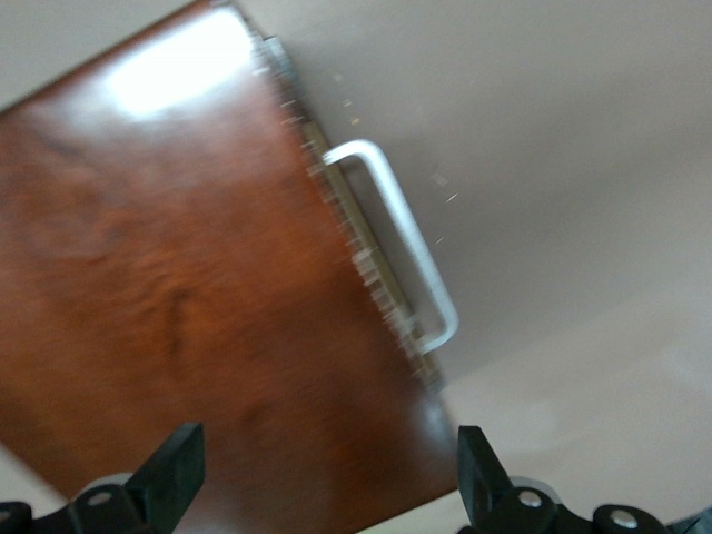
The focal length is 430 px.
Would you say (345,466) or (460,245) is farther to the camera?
(460,245)

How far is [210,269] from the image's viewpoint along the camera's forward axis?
0.238 metres

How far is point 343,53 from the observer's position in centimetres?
39.2

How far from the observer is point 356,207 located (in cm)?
44.4

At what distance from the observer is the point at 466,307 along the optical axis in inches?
19.59

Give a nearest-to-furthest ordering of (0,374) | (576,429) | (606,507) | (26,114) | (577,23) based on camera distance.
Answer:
(606,507), (26,114), (0,374), (577,23), (576,429)

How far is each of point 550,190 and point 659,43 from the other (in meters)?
0.164

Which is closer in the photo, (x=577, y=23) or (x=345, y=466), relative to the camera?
(x=345, y=466)

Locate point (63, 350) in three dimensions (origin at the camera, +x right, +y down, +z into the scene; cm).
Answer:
(-17.2, 4.6, 24.8)

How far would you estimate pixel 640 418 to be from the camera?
0.584 meters

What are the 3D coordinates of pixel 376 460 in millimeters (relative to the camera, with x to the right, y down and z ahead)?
(12, 132, 301)

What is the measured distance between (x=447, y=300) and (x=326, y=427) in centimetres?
24.9

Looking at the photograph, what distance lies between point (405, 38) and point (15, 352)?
38.2 cm

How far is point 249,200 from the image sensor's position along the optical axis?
8.89 inches

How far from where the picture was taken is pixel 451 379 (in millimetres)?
533

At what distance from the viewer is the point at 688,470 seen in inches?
24.78

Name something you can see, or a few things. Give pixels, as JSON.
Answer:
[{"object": "handle", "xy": [413, 243]}]

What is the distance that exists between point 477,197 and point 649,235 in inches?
8.24
